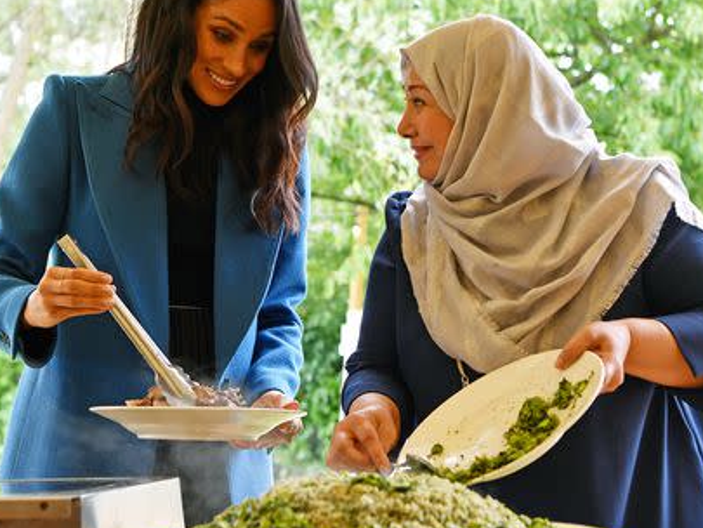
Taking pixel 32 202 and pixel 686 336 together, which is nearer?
pixel 686 336

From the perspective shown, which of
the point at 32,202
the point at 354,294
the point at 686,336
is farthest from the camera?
the point at 354,294

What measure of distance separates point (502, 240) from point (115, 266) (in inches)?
24.6

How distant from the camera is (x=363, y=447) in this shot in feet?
5.88

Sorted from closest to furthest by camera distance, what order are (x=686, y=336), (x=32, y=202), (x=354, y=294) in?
(x=686, y=336)
(x=32, y=202)
(x=354, y=294)

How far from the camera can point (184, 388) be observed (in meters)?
1.83

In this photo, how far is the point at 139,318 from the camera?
2068 mm

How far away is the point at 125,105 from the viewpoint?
2.17 m

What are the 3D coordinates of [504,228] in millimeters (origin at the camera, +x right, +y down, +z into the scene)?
(237, -55, 2000)

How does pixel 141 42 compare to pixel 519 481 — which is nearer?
pixel 519 481

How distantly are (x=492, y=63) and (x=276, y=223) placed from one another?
0.47m

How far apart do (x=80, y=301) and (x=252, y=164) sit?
51 cm

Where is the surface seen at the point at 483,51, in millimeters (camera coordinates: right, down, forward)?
(202, -326, 1978)

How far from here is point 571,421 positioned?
5.14 ft

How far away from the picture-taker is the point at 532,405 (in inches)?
66.7

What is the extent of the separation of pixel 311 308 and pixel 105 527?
7652 millimetres

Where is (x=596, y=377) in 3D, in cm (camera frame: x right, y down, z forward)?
(30, 14, 159)

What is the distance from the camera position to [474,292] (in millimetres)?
1997

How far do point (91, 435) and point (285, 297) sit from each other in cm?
43

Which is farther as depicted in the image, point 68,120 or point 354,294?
point 354,294

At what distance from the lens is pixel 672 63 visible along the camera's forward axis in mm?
8038

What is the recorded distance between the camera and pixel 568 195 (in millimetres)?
1968

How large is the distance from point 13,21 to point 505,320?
923cm
